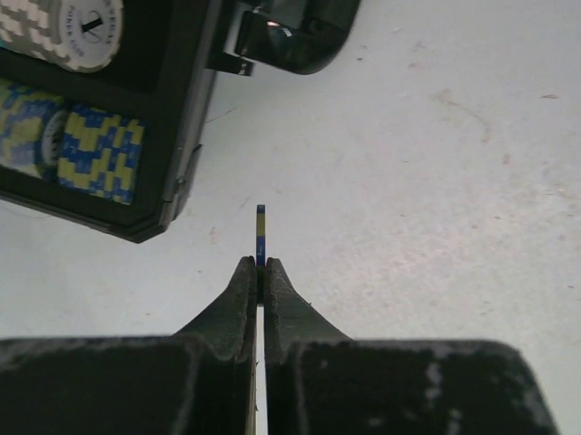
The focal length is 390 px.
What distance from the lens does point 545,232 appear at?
241 mm

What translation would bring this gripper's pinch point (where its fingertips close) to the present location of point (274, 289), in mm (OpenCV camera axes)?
(7, 1, -42)

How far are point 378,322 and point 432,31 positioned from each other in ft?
0.574

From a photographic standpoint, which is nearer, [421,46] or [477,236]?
[421,46]

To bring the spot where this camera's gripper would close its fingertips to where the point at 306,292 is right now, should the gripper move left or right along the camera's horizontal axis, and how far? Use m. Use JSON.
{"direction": "right", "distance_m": 0.021}

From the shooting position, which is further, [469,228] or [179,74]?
[469,228]

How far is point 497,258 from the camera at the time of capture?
24.6cm

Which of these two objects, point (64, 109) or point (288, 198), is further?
point (288, 198)

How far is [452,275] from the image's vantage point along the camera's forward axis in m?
0.250

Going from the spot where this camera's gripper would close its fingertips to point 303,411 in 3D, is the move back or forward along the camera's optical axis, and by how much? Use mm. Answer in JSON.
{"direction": "back", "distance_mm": 118}

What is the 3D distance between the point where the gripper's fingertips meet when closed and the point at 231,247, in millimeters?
97

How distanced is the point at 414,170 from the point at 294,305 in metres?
0.157

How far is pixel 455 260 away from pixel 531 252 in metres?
0.045

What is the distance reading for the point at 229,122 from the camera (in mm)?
218

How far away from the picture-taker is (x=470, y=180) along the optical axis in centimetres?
23.0

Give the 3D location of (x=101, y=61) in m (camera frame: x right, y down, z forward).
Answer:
(-0.084, -0.069, 0.167)

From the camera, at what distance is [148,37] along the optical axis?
0.166 m

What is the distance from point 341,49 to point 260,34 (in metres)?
0.058

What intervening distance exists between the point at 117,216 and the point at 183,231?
0.061 meters

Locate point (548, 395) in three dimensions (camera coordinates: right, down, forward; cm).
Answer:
(17.9, 12.4, 28.1)

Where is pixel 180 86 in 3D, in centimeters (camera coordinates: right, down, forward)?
(-4.6, -5.5, 16.1)

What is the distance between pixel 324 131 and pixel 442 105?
0.065 metres

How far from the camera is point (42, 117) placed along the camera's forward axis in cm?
15.4

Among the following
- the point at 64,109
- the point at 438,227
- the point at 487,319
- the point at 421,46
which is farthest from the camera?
the point at 487,319

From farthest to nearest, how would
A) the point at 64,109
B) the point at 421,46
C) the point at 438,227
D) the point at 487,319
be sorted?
1. the point at 487,319
2. the point at 438,227
3. the point at 421,46
4. the point at 64,109

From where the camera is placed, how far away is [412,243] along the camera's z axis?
0.796ft

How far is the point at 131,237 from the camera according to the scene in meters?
0.184
